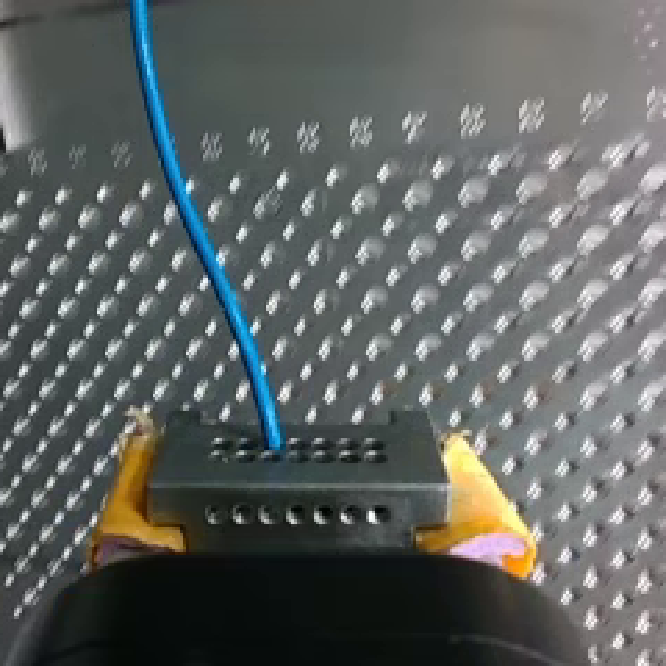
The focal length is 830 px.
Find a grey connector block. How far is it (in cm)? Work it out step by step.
Location: (339, 492)
Endpoints: (151, 481), (448, 481)
Span in the image = 448 - 151 = 297 px
Actual span ~ 4.0 cm
Distance = focal length * actual span / span in the image = 830 * 4.0 / 297 = 11.2 cm
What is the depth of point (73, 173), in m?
0.348
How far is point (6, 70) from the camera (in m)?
0.341
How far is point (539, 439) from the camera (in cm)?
32.8
